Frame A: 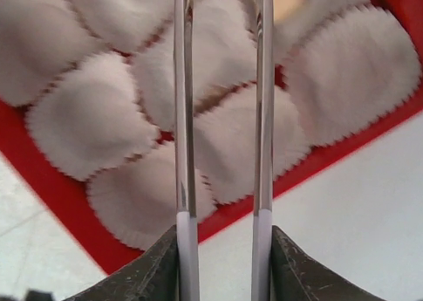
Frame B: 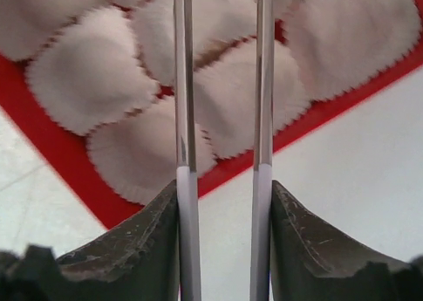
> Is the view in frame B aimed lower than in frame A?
Yes.
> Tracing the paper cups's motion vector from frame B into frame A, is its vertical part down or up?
Down.
